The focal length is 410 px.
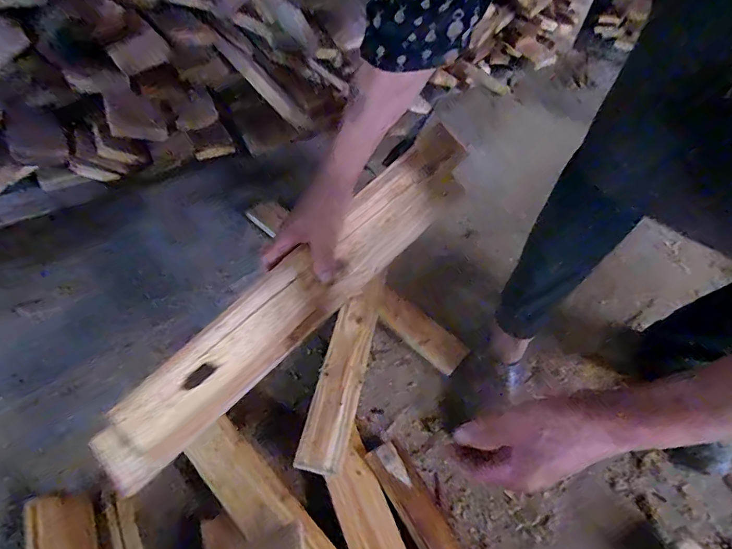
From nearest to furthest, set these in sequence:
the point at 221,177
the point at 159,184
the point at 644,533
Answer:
the point at 644,533
the point at 159,184
the point at 221,177

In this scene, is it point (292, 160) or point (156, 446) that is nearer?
point (156, 446)

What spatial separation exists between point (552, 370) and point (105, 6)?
31.06 inches

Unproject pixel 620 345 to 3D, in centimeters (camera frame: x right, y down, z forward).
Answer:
(44.7, 12.5, 71.2)

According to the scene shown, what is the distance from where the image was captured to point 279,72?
64.6 cm

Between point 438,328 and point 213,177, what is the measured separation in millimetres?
461

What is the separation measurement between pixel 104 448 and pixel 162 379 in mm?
78

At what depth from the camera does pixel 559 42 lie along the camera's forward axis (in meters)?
0.929

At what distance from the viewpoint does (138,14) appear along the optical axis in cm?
49.9

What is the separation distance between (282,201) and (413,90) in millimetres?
469

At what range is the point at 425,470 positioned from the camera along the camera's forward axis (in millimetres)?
554

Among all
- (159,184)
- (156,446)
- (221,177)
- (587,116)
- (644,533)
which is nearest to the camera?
(156,446)

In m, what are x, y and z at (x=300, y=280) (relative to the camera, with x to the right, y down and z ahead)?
(-0.070, 0.006, 0.432)

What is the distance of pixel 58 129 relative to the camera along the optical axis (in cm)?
53.4

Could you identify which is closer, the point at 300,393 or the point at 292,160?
the point at 300,393

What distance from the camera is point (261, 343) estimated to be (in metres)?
0.404

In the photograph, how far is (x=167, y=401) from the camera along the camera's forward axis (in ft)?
1.184

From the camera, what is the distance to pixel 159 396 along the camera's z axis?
0.361m

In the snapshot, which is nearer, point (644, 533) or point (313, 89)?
point (644, 533)

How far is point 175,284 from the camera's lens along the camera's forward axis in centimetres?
73.6

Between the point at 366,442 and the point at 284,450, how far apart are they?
113 millimetres

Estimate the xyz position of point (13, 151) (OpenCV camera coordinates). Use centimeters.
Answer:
(-45.9, -16.1, 52.7)

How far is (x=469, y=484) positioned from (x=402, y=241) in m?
0.340
